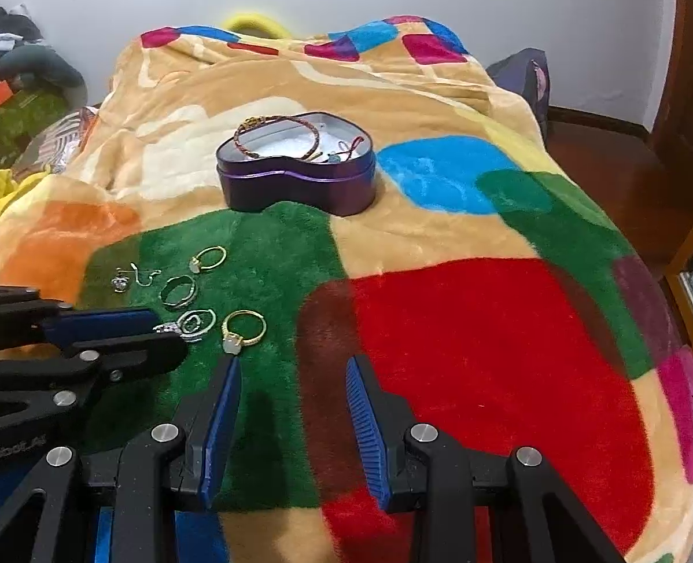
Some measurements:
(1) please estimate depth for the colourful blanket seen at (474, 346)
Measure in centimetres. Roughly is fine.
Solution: 14 cm
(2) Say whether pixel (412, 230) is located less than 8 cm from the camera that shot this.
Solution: no
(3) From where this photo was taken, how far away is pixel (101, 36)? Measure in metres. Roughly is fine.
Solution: 1.05 m
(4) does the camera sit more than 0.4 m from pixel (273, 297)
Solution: no
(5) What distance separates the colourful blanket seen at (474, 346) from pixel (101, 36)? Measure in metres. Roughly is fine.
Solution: 1.85 m
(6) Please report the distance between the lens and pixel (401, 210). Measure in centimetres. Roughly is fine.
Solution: 21 cm
